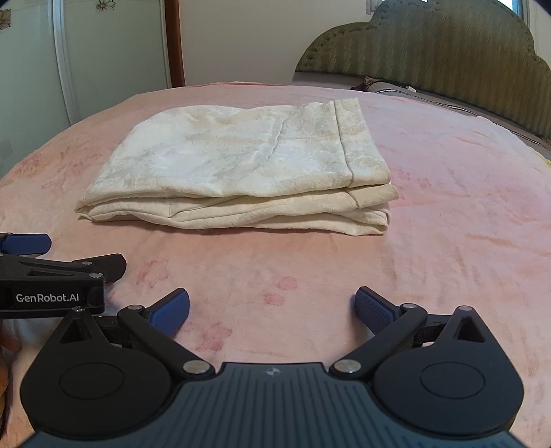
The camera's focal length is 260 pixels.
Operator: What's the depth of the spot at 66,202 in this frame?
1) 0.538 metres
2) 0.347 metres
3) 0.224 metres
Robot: 3
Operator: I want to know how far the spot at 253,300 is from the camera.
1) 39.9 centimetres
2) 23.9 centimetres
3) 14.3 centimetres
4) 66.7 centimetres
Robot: 3
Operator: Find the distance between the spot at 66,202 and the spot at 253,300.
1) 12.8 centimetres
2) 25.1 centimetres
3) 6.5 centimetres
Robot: 2
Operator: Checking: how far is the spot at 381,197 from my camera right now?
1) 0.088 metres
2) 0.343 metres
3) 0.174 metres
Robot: 3
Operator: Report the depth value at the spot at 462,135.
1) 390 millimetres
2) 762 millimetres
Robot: 1
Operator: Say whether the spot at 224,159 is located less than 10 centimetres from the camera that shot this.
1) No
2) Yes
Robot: 1
